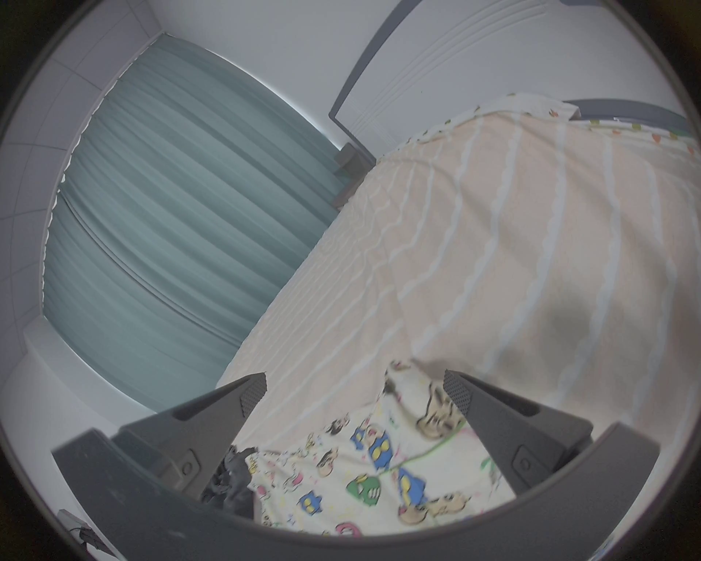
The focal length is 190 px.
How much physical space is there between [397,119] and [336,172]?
773 mm

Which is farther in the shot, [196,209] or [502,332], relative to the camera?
[196,209]

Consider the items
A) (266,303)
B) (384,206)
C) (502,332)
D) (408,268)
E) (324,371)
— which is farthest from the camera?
(266,303)

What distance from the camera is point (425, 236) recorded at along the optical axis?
33.0 cm

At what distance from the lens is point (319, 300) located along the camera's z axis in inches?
22.98

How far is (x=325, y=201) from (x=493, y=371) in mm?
1452

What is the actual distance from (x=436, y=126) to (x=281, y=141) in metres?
1.142

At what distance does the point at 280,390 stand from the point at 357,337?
294mm

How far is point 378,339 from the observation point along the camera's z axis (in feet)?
0.995

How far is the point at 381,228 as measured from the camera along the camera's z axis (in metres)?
0.424

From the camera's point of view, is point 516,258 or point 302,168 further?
point 302,168

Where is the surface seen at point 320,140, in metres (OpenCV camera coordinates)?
(-0.221, -1.040, 1.196)

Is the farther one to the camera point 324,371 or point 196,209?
point 196,209

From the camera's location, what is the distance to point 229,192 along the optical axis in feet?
3.616

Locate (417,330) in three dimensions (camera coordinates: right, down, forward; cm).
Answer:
(9.1, 6.7, 24.2)

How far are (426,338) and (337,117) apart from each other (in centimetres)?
120.1

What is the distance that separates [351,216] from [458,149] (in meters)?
0.493

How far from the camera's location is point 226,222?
3.787ft

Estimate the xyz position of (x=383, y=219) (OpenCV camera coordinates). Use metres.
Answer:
(0.080, -0.147, 0.438)

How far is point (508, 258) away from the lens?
0.192 meters

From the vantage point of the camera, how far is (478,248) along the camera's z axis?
9.09 inches

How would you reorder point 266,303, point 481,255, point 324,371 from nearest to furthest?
point 481,255 < point 324,371 < point 266,303

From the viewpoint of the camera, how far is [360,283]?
453mm
